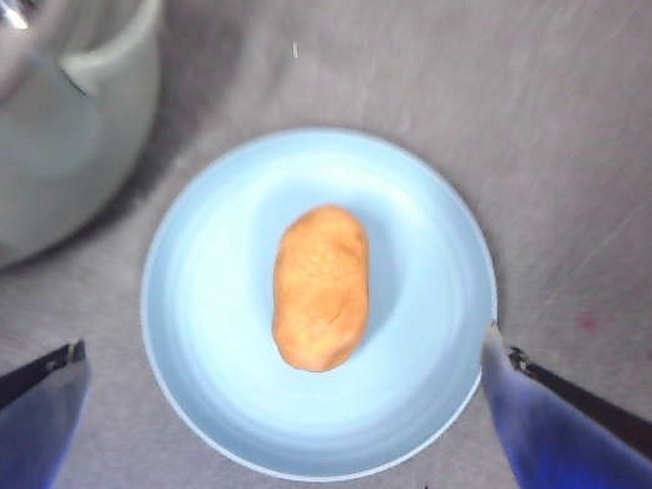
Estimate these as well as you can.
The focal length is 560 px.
Question: which is farther from the gripper fingertips, the steamer at (68, 136) or the potato at (320, 285)?
Answer: The steamer

Question: For a robot that picked up the potato at (320, 285), which way would it carry it to reach the plate at (205, 322), left or right in the frame?
Answer: Left

Question: To put the plate at (205, 322) at the steamer at (68, 136), which way in the frame must it move? Answer with up or down.
Answer: Up

